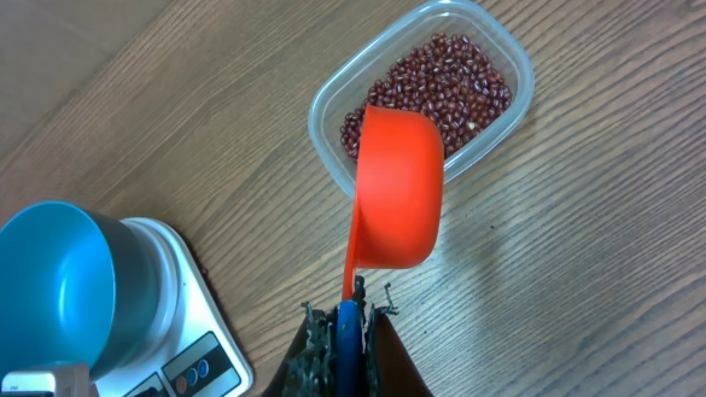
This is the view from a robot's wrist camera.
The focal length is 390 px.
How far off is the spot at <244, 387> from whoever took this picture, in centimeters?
35.4 centimeters
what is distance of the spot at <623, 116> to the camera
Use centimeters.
30.0 centimeters
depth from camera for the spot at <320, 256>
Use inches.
14.4 inches
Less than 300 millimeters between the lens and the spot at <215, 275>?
no
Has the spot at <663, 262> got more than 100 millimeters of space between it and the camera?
yes
